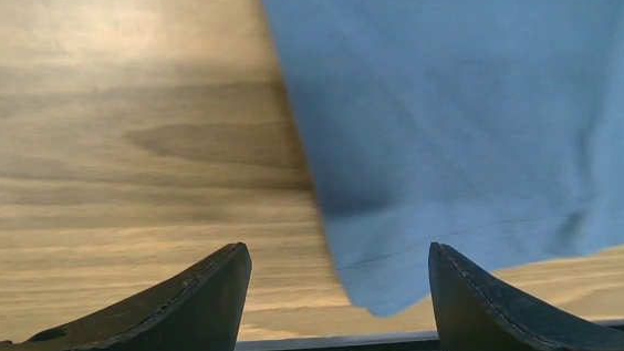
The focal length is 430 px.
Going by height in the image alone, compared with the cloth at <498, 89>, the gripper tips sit lower.
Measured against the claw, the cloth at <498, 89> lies right.
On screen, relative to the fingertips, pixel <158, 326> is lower.
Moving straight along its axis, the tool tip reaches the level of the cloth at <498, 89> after 41 mm.
